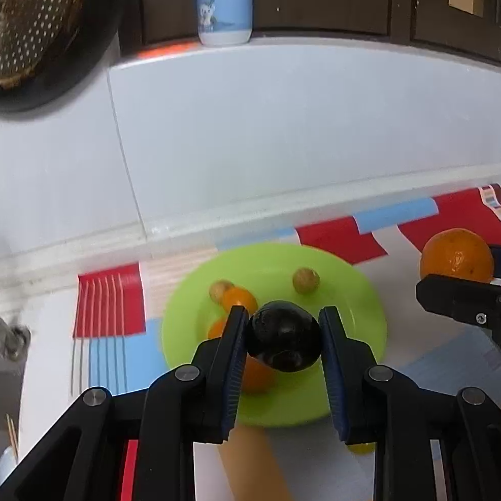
From the camera's view, to catch the orange @ (457, 252) before it topples sideways into the dark round fruit @ (282, 334), put the support on its right or left side?
a) left
b) right

a)

If a sheet were pulled sideways across the picture so it covered the orange @ (457, 252) before the dark round fruit @ (282, 334), which side would it come from, right or left?
a) right
b) left

a)

